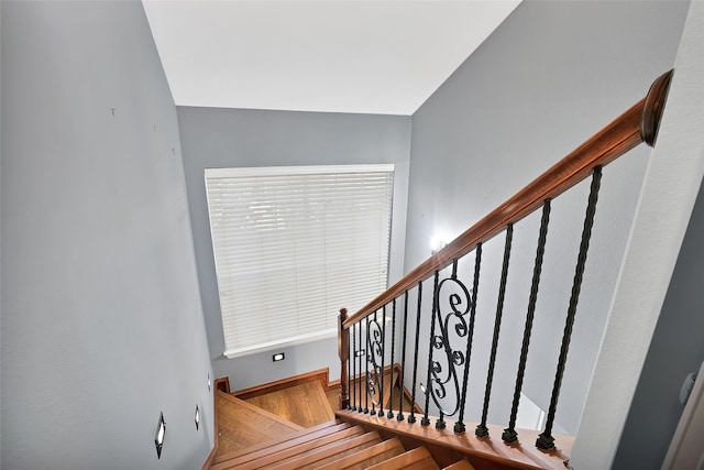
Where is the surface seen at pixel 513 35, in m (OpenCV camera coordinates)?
(1.08, -1.33, 2.16)

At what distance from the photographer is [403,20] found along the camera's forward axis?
214cm

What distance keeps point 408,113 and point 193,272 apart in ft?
8.85

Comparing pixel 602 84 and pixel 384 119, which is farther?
pixel 384 119

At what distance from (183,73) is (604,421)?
290 centimetres

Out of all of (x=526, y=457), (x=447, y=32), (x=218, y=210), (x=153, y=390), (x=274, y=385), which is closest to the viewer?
(x=526, y=457)

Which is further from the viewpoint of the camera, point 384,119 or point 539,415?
point 384,119

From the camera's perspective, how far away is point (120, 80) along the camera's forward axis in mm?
1291

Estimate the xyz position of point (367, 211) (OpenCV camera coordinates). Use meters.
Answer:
(0.18, -0.27, 3.73)

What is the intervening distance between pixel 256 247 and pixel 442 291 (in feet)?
6.44

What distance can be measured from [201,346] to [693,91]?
11.1 ft

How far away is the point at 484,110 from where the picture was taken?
2.47 metres

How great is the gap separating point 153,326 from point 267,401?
2.98 meters

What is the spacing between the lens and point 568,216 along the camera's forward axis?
1.86 meters

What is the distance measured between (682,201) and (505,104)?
6.74ft

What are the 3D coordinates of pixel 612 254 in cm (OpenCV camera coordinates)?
(131, 10, 162)

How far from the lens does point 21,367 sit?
2.06 feet

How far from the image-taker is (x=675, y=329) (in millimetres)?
538

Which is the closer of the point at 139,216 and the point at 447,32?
the point at 139,216

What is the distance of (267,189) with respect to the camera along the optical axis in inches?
129

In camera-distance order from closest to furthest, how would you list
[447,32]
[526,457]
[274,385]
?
[526,457]
[447,32]
[274,385]

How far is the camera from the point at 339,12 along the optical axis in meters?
2.03

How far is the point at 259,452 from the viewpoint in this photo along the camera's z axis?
2.33 m
